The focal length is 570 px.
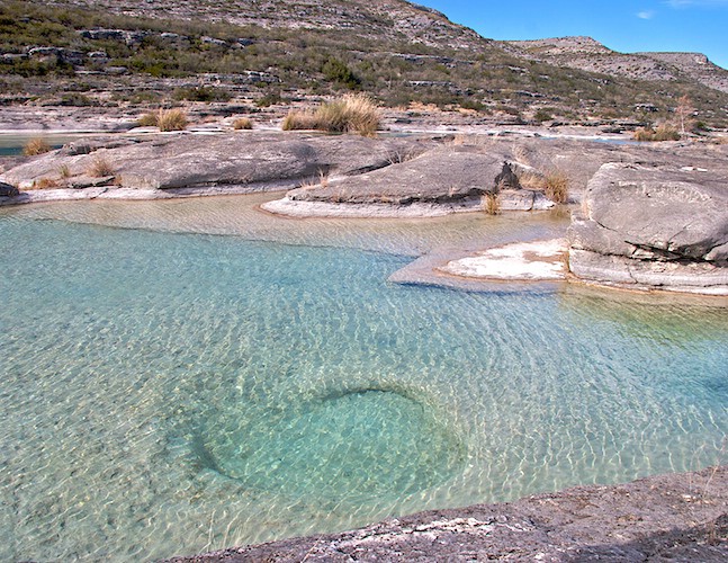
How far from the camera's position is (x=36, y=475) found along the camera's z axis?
3.09m

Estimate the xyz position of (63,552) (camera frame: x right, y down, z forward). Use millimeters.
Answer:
(-1378, 1242, 2605)

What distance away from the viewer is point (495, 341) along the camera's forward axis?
188 inches

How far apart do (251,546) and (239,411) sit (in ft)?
5.59

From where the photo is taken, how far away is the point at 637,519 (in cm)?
225

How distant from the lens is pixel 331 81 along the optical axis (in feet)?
98.8

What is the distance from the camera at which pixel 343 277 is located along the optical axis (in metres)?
6.32

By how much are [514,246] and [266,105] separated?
60.9ft

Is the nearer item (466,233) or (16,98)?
(466,233)

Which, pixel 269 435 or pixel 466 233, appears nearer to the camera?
pixel 269 435

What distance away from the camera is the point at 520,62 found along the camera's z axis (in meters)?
40.6

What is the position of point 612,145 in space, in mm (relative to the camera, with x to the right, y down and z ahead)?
(6058, -3303, 13836)

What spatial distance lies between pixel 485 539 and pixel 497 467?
4.79 feet

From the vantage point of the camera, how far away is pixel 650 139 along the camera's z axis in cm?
2119

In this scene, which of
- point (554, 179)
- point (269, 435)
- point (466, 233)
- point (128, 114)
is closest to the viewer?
point (269, 435)

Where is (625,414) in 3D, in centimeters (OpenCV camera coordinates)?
(174, 89, 378)

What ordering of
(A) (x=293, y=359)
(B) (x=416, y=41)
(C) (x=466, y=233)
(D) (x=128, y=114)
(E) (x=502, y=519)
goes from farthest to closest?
1. (B) (x=416, y=41)
2. (D) (x=128, y=114)
3. (C) (x=466, y=233)
4. (A) (x=293, y=359)
5. (E) (x=502, y=519)

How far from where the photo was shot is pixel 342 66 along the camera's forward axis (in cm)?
3064

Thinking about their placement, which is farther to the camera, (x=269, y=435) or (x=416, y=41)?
(x=416, y=41)

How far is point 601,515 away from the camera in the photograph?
2.31m

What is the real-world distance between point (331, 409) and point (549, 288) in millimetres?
3320

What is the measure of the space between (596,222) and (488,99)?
84.1 feet

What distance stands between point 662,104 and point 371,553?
128 ft
